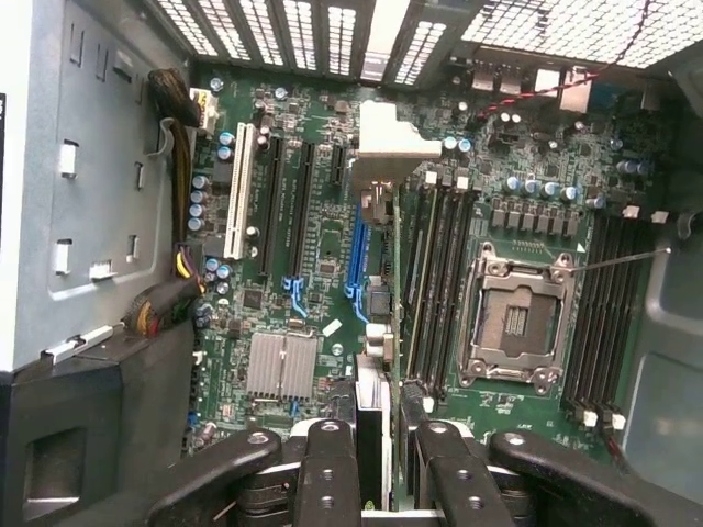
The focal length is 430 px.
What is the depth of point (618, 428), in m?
0.298
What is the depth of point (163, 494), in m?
0.080
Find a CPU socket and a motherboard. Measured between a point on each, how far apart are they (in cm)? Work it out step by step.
CPU socket: pixel (521, 301), depth ~ 29.7 cm
Motherboard: pixel (535, 192), depth ~ 29.3 cm
Difference across the image ~ 7.5 cm
Depth difference = 29.7 - 29.3 = 0.4 cm
Straight-line distance = sqrt(difference across the image**2 + depth difference**2) = sqrt(7.5**2 + 0.4**2) = 7.5 cm
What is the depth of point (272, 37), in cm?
22.7
